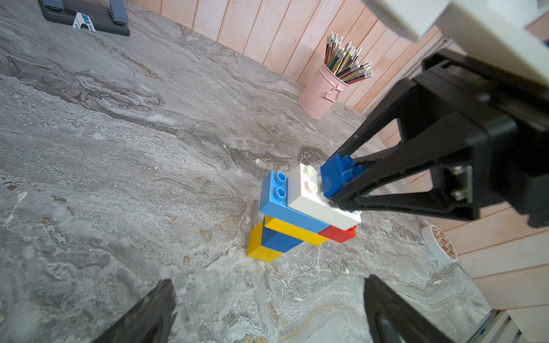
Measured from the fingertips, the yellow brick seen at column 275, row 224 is 6.6 cm away.
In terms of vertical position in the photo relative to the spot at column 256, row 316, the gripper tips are further up.
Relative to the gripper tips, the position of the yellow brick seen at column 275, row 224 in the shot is higher.
